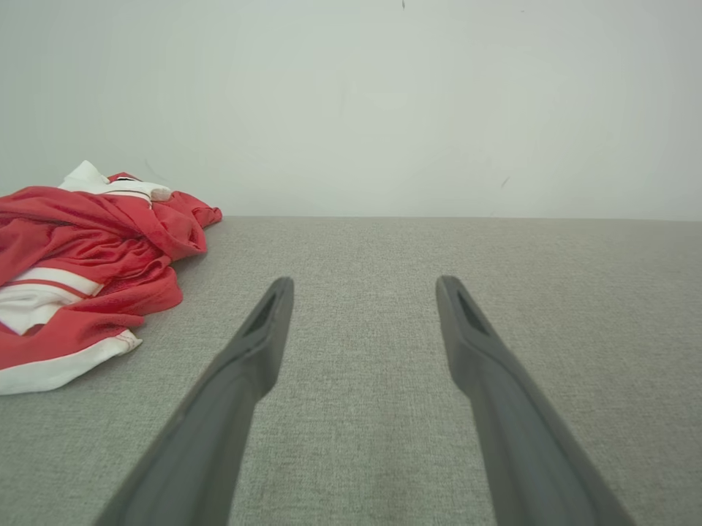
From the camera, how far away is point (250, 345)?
7.9cm

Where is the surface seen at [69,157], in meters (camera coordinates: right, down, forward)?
(-0.459, -0.173, 0.580)

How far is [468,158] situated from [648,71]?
0.930 ft

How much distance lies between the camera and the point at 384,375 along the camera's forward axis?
0.22 meters

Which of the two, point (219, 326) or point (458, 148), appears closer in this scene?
point (219, 326)

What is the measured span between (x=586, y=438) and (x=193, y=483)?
0.680 ft

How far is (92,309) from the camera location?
0.781 feet

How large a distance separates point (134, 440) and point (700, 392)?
0.34 metres

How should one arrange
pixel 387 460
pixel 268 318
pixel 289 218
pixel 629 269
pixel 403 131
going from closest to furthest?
pixel 268 318 < pixel 387 460 < pixel 629 269 < pixel 289 218 < pixel 403 131

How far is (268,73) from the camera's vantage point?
519mm

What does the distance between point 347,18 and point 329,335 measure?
17.76 inches

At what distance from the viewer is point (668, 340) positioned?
0.774 feet

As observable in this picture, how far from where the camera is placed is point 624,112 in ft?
1.73

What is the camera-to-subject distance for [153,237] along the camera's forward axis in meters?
0.29

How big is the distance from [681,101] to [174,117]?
777 millimetres

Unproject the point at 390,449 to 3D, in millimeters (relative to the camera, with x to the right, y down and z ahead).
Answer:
(21, 99, 181)

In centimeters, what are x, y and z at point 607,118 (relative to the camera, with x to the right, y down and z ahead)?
(39.6, -22.4, 53.1)

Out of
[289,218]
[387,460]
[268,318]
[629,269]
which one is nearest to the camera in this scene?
[268,318]

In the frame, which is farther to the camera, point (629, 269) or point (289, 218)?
point (289, 218)

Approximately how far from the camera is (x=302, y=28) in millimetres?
493

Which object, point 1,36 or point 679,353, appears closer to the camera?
point 679,353

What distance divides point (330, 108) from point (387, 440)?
1.591 feet

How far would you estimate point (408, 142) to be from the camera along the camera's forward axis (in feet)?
1.83
